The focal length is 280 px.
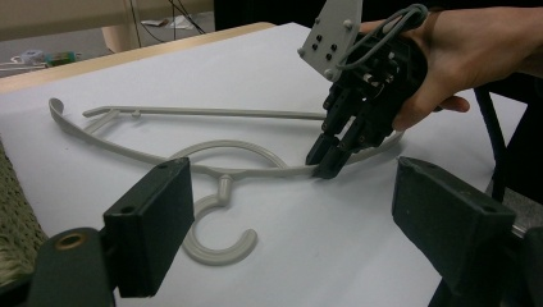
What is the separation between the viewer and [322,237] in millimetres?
240

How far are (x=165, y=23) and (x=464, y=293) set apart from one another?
2519 millimetres

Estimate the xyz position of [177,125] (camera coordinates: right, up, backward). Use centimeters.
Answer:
(-11.4, 3.3, -33.6)

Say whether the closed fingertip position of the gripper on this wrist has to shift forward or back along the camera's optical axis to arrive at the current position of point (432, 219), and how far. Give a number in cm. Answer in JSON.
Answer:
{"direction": "back", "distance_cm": 3.3}

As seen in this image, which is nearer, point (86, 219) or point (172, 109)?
point (86, 219)

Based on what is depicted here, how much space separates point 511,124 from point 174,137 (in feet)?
1.561

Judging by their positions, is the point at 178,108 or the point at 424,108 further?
the point at 178,108

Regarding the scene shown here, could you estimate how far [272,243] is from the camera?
231 millimetres

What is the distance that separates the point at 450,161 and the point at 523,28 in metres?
0.166

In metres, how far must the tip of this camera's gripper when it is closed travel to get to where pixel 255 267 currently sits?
0.130

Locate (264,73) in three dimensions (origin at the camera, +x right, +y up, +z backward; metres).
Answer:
(-0.012, 0.133, -0.463)

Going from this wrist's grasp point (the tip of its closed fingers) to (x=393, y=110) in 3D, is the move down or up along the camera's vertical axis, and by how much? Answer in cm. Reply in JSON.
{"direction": "up", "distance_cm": 4.2}

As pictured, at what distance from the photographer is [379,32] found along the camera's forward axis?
206 mm

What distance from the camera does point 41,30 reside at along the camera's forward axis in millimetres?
1272

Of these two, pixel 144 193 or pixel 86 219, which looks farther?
pixel 86 219

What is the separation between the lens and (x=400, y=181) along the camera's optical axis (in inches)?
3.76

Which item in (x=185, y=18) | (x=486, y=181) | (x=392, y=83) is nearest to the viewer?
(x=392, y=83)

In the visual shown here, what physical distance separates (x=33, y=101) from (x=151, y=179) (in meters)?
0.377

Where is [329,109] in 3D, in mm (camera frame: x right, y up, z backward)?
(59, 45, -284)

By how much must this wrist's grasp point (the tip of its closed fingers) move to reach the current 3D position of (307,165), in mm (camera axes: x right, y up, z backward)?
(28, -5, -176)

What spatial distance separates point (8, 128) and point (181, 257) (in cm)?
26.0

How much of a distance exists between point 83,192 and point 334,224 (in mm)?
229

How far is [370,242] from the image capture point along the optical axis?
241 millimetres

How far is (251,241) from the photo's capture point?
0.229m

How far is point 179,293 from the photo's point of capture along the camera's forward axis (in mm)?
194

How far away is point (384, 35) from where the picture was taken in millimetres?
202

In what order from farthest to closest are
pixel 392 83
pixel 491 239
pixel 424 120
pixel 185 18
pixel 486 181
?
pixel 185 18 → pixel 424 120 → pixel 486 181 → pixel 392 83 → pixel 491 239
